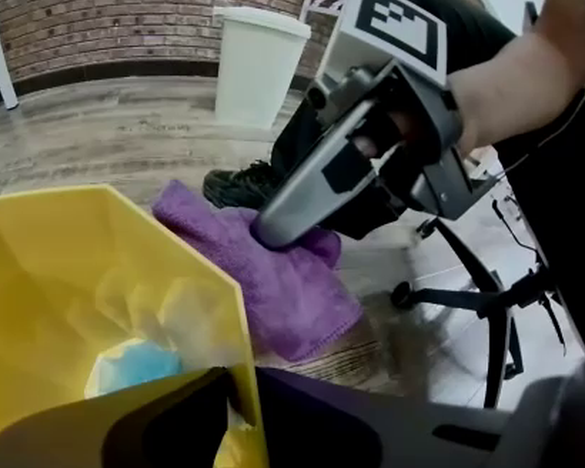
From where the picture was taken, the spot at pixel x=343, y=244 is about 590 millimeters away.
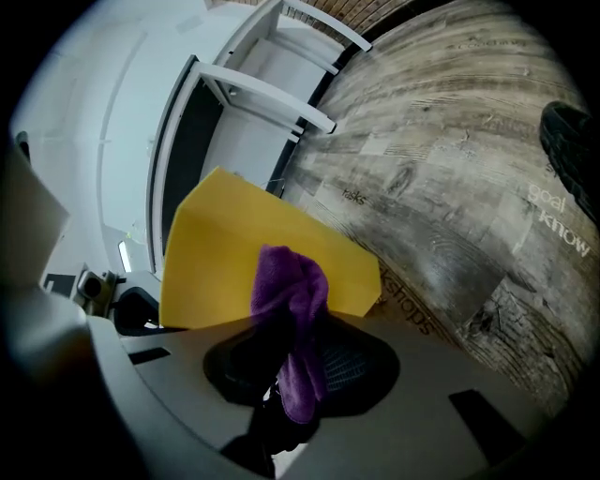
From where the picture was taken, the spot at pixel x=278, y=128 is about 1073 millimeters away.
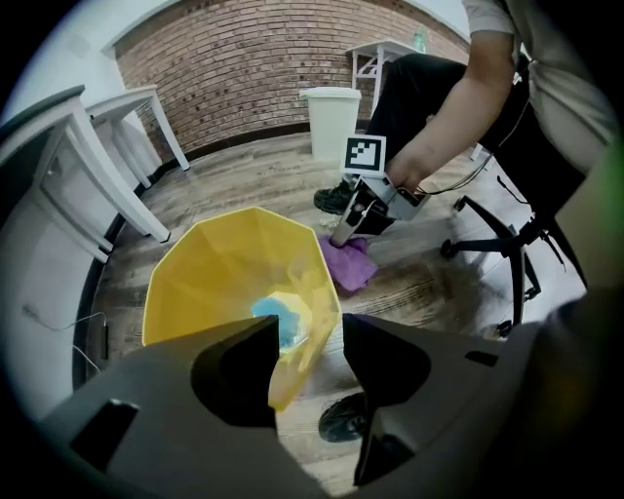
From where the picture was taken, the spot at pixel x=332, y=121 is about 662 millimeters away.
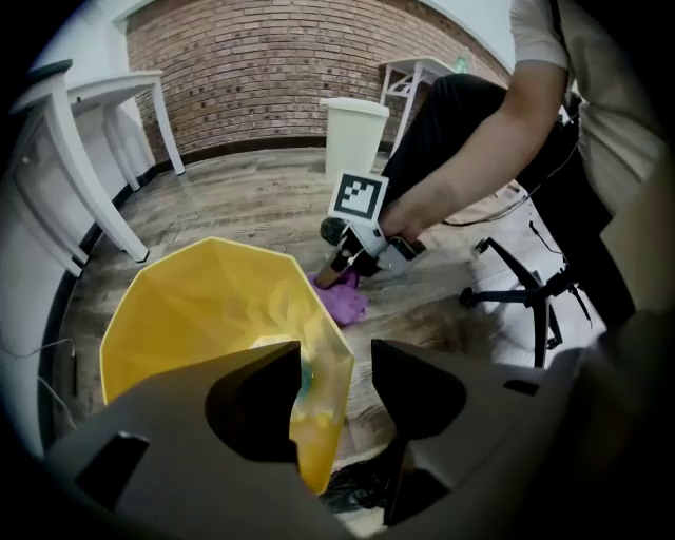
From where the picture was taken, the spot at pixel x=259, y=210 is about 608 millimeters away.
